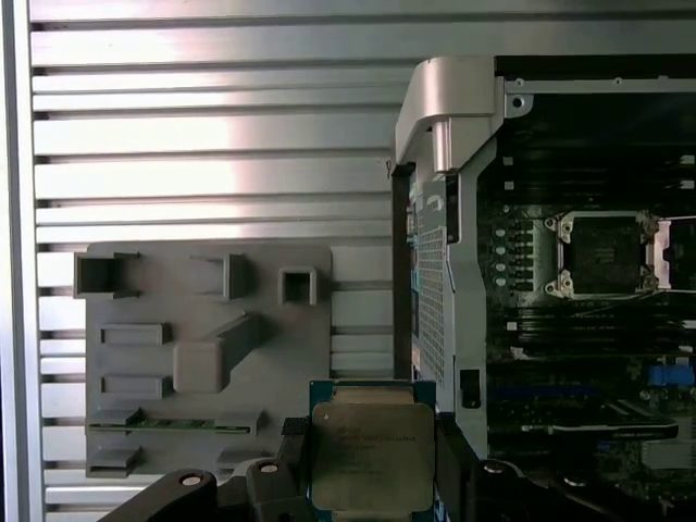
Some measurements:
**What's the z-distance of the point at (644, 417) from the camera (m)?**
about 0.303 metres

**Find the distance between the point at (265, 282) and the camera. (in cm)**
about 38.3 centimetres

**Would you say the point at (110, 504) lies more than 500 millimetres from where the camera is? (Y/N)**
N

